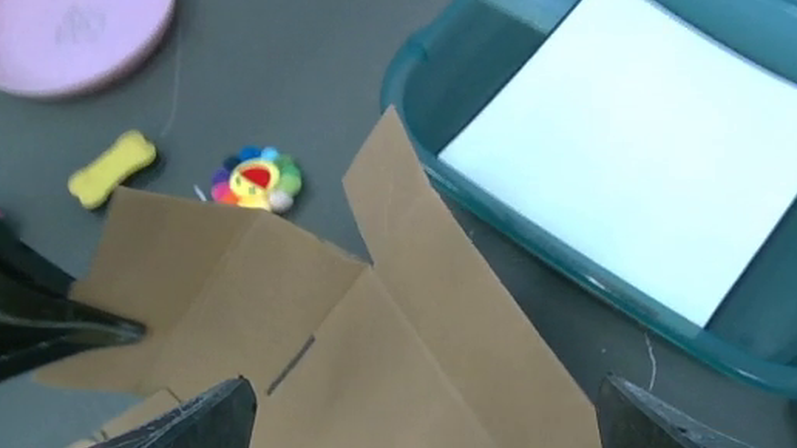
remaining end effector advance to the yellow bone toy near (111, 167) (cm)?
32.1 centimetres
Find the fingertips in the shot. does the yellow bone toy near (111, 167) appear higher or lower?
Higher
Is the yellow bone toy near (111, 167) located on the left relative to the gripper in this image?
Yes
